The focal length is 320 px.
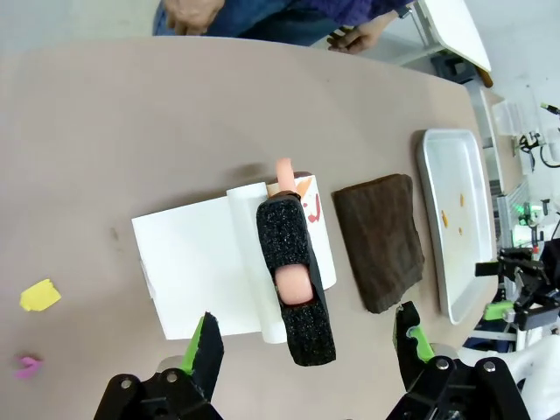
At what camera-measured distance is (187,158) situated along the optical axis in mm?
268

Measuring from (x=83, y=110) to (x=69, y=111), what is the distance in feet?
0.04

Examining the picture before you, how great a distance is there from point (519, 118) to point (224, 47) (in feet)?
6.88

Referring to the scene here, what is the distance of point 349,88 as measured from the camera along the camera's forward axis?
0.40 metres

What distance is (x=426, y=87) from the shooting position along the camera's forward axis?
531 millimetres

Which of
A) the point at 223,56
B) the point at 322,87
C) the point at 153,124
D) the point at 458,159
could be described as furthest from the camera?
the point at 458,159

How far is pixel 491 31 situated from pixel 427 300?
3.28m

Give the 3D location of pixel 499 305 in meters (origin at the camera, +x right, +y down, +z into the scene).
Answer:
(0.267, 0.111, 0.312)

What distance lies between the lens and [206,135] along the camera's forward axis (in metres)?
0.28

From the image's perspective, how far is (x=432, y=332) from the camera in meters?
0.49

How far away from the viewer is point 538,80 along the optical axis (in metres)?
2.13

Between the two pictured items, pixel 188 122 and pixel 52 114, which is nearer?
pixel 52 114

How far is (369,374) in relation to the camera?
0.39 meters

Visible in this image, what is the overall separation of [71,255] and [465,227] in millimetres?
656

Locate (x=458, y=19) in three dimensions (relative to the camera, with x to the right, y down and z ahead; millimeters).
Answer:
(704, -771, 951)

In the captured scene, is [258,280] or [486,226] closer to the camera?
[258,280]

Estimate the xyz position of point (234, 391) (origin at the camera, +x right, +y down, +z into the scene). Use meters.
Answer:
(-0.045, 0.174, 0.277)

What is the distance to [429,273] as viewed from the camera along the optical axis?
49.3 cm

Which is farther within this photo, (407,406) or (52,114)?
(52,114)

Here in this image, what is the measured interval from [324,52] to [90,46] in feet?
0.93

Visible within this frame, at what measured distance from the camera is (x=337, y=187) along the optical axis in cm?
36.9

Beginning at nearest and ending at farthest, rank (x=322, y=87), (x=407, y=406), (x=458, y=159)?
(x=407, y=406)
(x=322, y=87)
(x=458, y=159)

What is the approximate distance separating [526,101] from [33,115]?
139.23 inches
